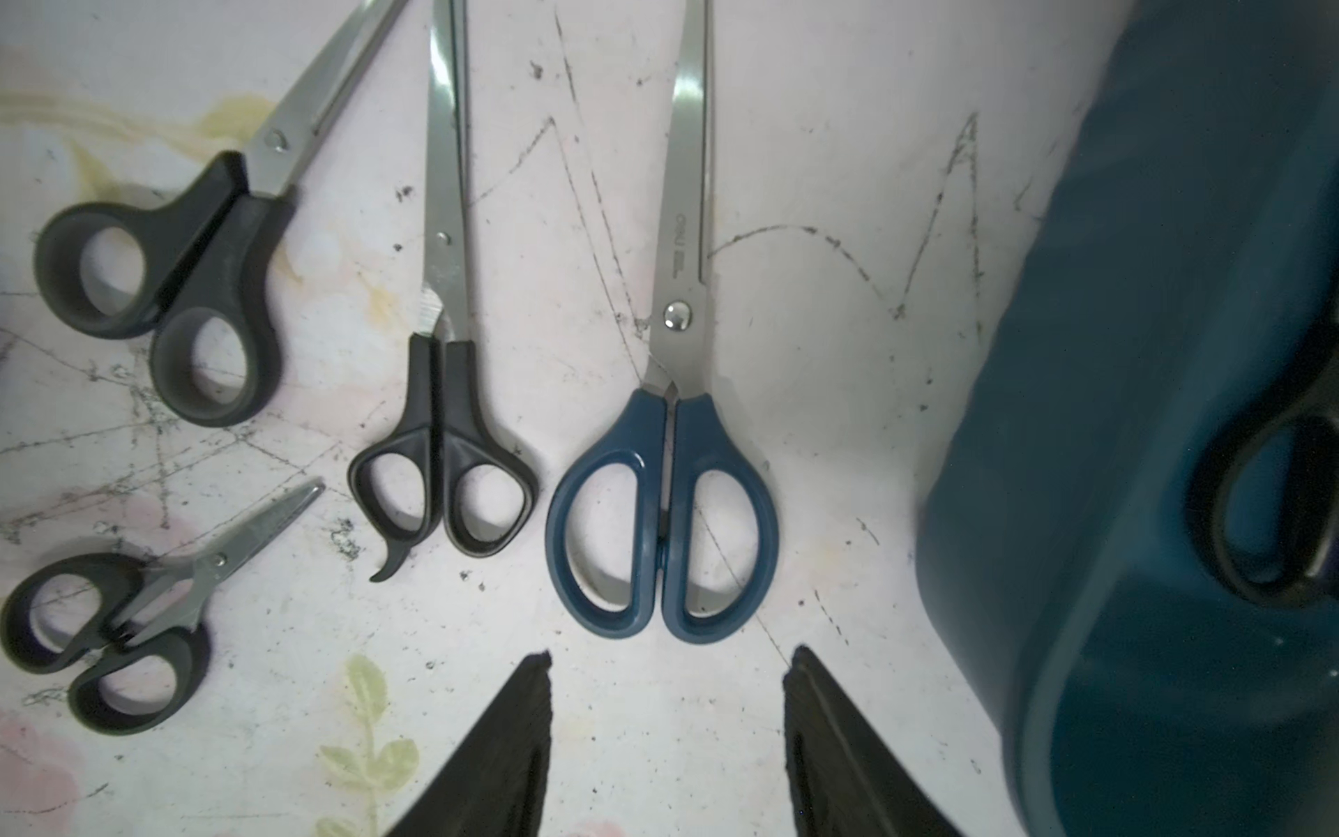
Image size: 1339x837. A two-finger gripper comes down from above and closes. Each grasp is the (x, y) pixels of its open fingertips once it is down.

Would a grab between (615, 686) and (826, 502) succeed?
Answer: No

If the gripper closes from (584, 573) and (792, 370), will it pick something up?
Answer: No

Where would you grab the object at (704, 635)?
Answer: [[573, 627], [729, 376]]

